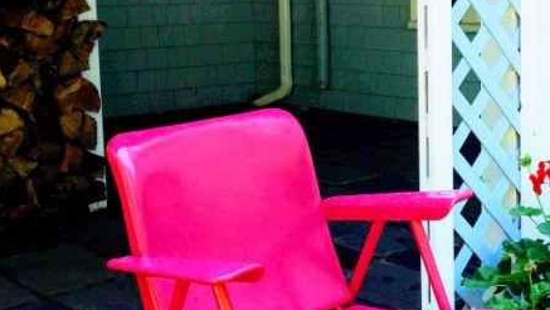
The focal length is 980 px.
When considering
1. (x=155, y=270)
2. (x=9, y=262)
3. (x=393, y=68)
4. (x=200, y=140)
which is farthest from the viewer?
(x=393, y=68)

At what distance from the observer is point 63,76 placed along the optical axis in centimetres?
470

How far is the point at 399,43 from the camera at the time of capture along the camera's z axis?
7.04 metres

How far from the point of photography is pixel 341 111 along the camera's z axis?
25.1 ft

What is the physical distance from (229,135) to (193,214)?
20 cm

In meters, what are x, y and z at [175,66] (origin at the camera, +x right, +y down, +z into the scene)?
(-0.77, -0.70, 7.81)

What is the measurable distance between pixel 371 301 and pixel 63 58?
2014mm

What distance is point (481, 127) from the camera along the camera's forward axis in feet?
8.48

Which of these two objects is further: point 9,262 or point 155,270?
point 9,262

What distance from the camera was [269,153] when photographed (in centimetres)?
222

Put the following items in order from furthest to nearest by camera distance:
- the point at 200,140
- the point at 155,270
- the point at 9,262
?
the point at 9,262, the point at 200,140, the point at 155,270

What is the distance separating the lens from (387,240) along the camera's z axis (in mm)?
4282

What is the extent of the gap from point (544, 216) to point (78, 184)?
107 inches

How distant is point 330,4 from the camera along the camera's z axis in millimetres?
7560

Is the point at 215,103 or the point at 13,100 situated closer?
the point at 13,100

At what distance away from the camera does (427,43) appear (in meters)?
2.46

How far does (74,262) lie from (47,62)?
102cm

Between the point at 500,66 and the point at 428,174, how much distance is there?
374 millimetres

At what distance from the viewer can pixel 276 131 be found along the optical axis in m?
2.24

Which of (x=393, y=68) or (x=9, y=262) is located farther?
(x=393, y=68)

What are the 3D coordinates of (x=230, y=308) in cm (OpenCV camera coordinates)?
(-8, 27, 179)

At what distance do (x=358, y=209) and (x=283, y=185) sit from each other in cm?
18

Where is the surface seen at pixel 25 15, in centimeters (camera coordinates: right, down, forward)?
(-109, -62, 450)
